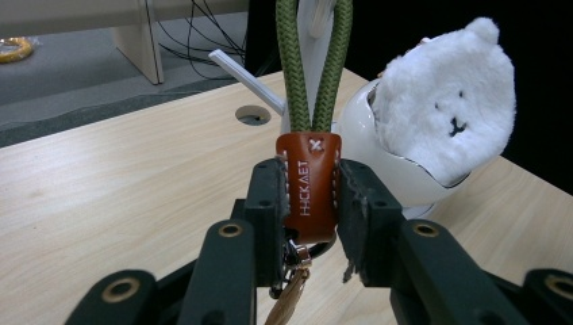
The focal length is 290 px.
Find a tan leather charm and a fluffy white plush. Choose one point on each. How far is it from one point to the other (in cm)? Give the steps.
Tan leather charm: pixel (307, 149), depth ≈ 9.4 cm
Fluffy white plush: pixel (445, 102), depth ≈ 25.0 cm
Gap across the image ≈ 13.8 cm
Depth gap = 25.0 − 9.4 = 15.6 cm
Distance = √(gap across the image² + depth gap²) = √(13.8² + 15.6²) = 20.8 cm
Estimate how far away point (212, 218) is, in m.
0.275
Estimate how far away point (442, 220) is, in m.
0.316
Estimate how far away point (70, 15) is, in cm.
118.5
